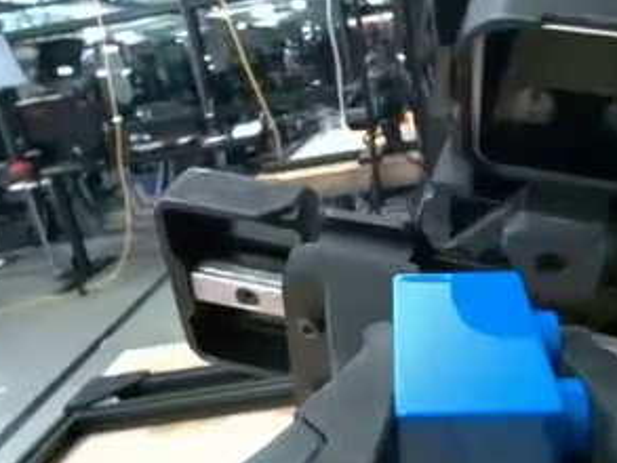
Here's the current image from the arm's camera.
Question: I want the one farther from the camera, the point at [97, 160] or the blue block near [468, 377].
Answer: the point at [97, 160]

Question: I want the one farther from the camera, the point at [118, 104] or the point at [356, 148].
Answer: the point at [118, 104]

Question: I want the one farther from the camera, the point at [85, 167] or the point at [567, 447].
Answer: the point at [85, 167]

